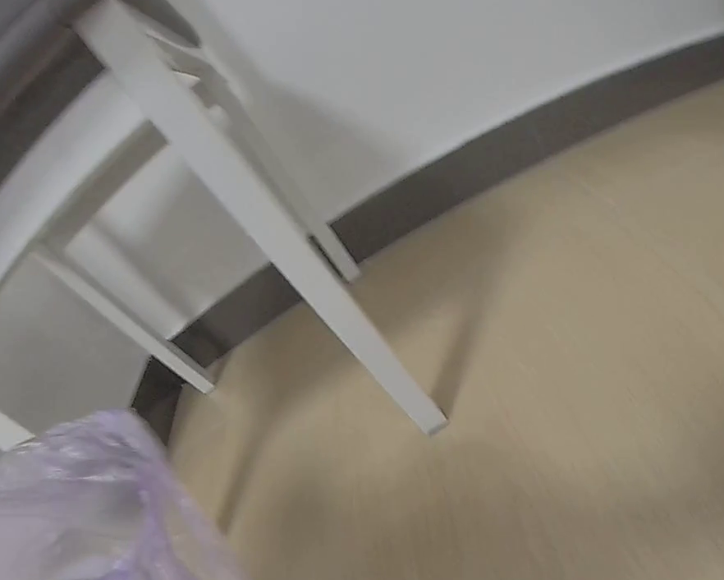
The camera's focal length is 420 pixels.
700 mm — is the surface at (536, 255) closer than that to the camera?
yes

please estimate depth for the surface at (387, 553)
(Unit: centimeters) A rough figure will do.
33 cm from the camera.

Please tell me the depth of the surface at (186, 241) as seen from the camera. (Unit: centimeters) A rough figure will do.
71 cm, roughly.

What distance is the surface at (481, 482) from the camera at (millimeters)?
Looks like 326 mm.

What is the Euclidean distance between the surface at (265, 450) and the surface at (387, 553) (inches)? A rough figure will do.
I get 10 in.

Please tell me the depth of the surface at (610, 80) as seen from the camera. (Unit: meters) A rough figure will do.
About 0.63 m.

